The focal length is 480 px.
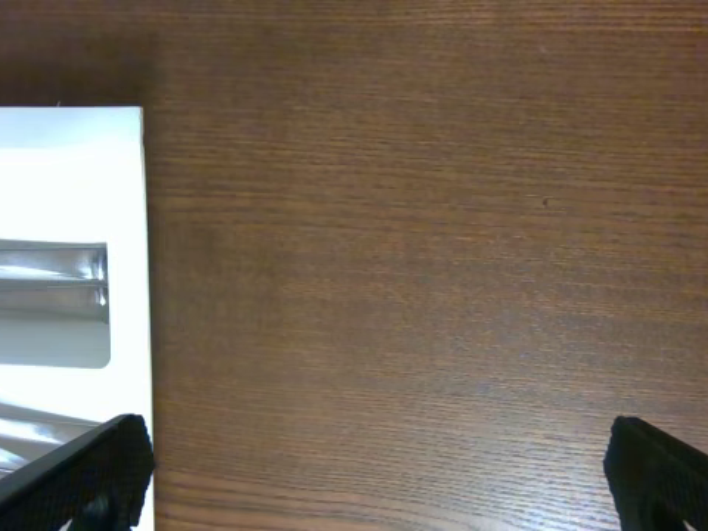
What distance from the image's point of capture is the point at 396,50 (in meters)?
0.243

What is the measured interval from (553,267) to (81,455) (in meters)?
0.220

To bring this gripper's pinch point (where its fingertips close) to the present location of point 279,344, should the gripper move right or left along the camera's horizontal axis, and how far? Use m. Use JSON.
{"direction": "left", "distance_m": 0.044}

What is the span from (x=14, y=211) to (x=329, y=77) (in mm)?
188

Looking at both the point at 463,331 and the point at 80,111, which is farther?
the point at 463,331

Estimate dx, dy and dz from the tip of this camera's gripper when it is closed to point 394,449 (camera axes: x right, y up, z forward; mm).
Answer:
(18, -64, 161)

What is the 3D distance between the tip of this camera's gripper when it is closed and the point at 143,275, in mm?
153

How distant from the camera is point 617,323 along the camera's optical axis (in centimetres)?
23.8

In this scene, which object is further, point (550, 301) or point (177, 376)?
point (177, 376)

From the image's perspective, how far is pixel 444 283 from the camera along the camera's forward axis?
0.812ft

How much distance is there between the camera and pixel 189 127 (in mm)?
258

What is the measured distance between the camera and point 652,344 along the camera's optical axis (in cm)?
23.7

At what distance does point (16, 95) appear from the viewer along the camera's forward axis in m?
0.269

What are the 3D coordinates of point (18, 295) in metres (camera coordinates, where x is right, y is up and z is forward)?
(-0.186, -0.017, 0.271)

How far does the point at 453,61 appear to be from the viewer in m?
0.240

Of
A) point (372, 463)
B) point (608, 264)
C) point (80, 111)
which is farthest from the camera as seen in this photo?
point (372, 463)

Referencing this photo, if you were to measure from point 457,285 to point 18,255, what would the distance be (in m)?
0.241

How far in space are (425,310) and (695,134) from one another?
6.30 inches

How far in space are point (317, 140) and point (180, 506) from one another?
218 millimetres

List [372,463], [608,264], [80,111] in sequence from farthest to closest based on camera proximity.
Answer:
[372,463] > [608,264] > [80,111]

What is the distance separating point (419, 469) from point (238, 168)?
188 mm

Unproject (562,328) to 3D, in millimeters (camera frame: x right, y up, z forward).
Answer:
(108, -32, 242)

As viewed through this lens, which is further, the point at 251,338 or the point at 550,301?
the point at 251,338

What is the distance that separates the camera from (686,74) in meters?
0.227

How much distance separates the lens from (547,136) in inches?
9.31

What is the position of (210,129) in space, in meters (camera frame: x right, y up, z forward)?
(-0.076, 0.073, 0.257)

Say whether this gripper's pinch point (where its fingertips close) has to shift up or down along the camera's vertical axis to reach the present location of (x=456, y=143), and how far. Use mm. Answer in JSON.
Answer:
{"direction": "up", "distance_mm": 97}
